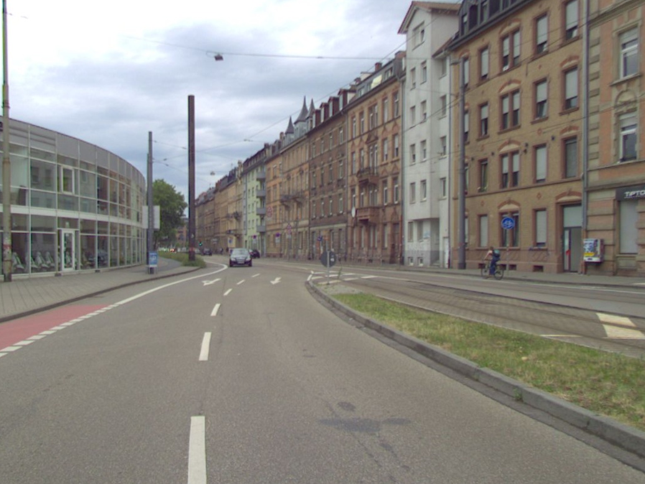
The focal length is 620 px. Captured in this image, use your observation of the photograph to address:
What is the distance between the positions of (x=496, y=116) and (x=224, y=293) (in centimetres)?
2382

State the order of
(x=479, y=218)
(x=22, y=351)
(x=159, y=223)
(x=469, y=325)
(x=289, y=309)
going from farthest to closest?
(x=479, y=218), (x=159, y=223), (x=289, y=309), (x=469, y=325), (x=22, y=351)

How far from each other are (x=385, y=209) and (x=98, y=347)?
4511 cm

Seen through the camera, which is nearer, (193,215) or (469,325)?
(469,325)

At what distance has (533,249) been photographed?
35.4 meters

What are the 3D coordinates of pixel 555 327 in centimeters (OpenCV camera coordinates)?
(395, 144, 1147)

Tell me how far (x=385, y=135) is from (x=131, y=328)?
1736 inches

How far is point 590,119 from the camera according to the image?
31490 millimetres

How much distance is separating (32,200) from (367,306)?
66.4ft

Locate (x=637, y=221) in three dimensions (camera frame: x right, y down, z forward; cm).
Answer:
(1309, -80, 2878)

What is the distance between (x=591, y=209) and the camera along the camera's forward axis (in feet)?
103

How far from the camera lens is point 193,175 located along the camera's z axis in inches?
1815

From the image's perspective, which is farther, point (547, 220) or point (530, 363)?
point (547, 220)

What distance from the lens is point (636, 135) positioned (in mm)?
28820

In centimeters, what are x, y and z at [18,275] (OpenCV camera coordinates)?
(-1390, 150, 2675)

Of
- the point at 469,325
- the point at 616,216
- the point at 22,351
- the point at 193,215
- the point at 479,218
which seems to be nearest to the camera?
the point at 22,351

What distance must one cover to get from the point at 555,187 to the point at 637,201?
4840 millimetres

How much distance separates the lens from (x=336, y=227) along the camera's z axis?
6553 cm

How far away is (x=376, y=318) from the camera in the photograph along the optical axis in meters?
11.7

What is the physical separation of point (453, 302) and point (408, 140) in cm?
3310

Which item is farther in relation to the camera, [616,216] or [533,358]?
[616,216]

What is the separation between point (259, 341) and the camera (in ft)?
32.4

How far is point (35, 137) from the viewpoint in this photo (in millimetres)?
28006
